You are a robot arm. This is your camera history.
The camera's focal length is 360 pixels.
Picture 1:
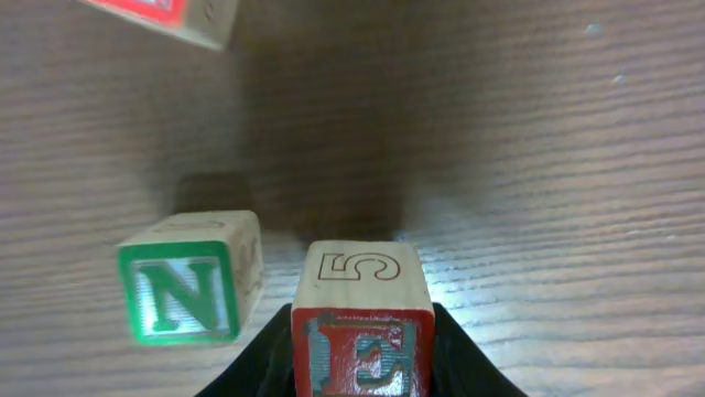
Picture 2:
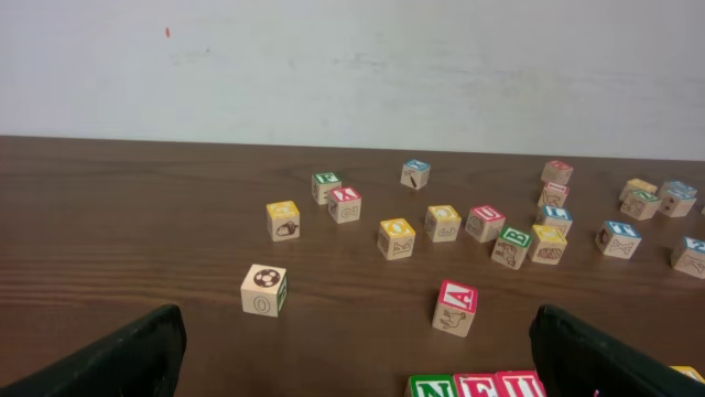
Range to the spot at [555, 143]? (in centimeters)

Approximately 66.7 centimetres

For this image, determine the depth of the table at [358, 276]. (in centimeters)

Approximately 35.2 centimetres

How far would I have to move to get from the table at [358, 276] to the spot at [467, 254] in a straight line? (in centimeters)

Approximately 12.9 centimetres

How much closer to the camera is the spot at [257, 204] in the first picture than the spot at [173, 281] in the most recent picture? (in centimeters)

20.8 centimetres

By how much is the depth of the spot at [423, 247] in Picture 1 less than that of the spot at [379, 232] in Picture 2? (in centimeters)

26.2 centimetres

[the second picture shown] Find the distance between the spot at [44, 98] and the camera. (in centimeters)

Approximately 54.8 centimetres

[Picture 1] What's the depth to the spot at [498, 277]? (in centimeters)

Approximately 12.5 centimetres

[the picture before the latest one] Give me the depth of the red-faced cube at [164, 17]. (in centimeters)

Approximately 7.9 centimetres

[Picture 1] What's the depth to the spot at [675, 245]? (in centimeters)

Approximately 12.3 centimetres

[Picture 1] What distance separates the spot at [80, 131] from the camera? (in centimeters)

Approximately 11.4 centimetres

